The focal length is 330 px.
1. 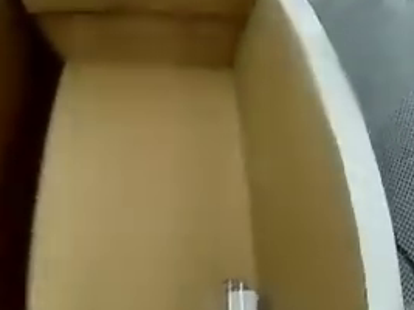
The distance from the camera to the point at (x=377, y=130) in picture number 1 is 30 centimetres.
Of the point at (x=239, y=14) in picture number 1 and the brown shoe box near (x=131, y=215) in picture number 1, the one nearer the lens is the brown shoe box near (x=131, y=215) in picture number 1.
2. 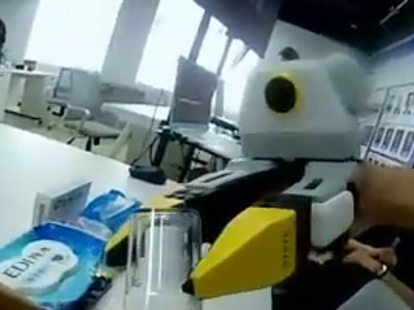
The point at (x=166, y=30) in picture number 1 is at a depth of 21 centimetres.
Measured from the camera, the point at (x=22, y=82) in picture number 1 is 18 centimetres away.
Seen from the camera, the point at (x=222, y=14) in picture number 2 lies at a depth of 98 centimetres.
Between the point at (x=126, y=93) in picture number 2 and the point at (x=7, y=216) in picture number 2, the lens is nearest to the point at (x=7, y=216) in picture number 2.
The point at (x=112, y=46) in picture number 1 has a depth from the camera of 21 centimetres.
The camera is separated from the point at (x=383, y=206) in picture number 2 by 24 centimetres.
